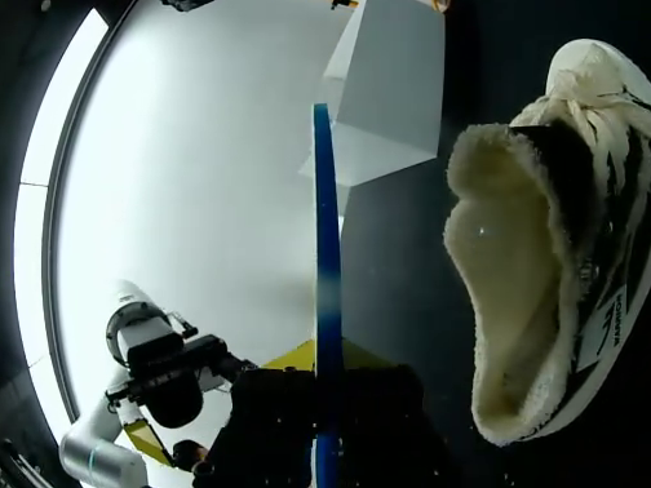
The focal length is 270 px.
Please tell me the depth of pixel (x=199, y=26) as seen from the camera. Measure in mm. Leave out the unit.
1248
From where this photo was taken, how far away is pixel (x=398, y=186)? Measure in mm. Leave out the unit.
425
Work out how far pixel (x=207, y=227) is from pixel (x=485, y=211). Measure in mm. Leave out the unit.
1527
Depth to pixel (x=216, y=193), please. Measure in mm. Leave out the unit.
1430
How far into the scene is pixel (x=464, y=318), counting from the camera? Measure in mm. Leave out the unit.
227
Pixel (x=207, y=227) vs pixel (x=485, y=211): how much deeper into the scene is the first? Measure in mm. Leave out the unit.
1331
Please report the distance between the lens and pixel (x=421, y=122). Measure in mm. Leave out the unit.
315
